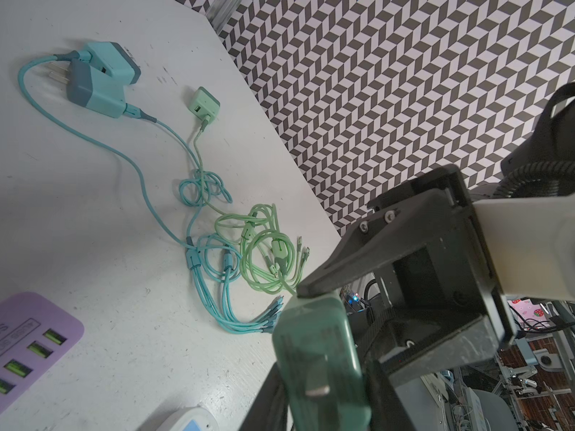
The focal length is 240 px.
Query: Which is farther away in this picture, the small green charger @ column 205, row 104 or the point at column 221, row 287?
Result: The small green charger @ column 205, row 104
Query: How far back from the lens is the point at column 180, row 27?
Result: 22.7 inches
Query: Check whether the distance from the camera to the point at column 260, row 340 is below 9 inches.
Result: No
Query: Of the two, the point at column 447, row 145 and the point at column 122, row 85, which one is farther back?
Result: The point at column 447, row 145
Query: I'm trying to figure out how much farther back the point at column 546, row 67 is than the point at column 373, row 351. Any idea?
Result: 13.8 inches
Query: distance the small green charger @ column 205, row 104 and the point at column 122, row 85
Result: 5.2 inches
